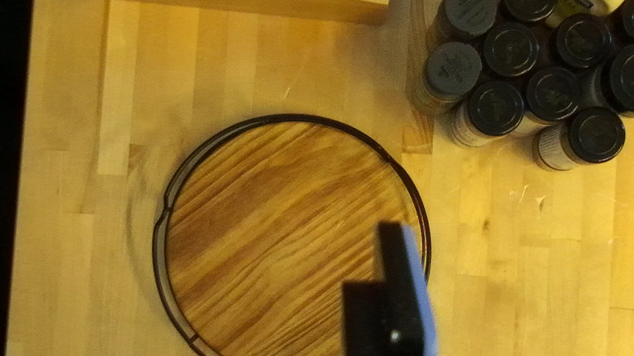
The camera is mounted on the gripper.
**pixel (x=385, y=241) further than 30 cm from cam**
No

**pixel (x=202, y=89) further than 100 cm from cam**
No

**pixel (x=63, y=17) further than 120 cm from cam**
No

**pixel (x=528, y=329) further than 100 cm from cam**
No

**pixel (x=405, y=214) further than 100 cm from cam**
No

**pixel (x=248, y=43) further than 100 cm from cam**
No

